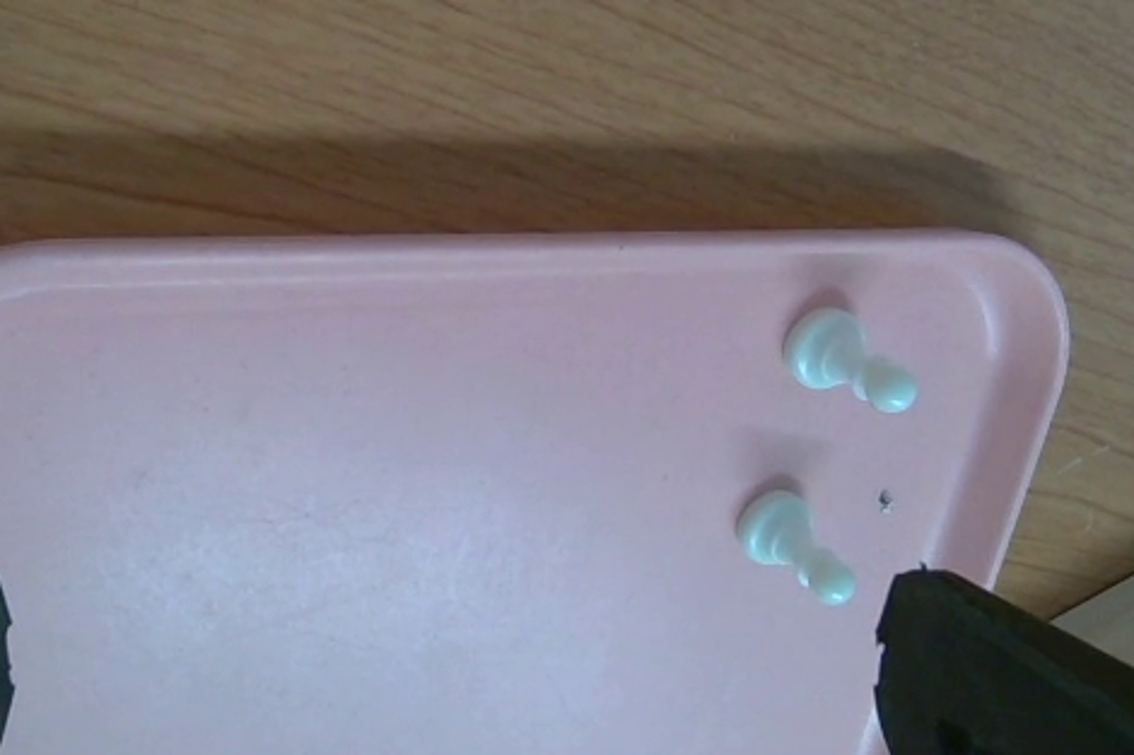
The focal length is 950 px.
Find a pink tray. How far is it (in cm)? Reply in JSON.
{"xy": [353, 524], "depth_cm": 16.5}
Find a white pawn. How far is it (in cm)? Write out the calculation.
Pixel: (823, 346)
Endpoints: (798, 320), (889, 411)
Size in the image = √((889 − 798)² + (411 − 320)²) = 129 px
Actual size ≈ 2.3 cm
Distance from the camera = focal length × actual size ÷ size in the image = 950 × 2.3 ÷ 129 = 16.9 cm
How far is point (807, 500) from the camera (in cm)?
19.6
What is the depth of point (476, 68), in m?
0.14
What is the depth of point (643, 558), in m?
0.19
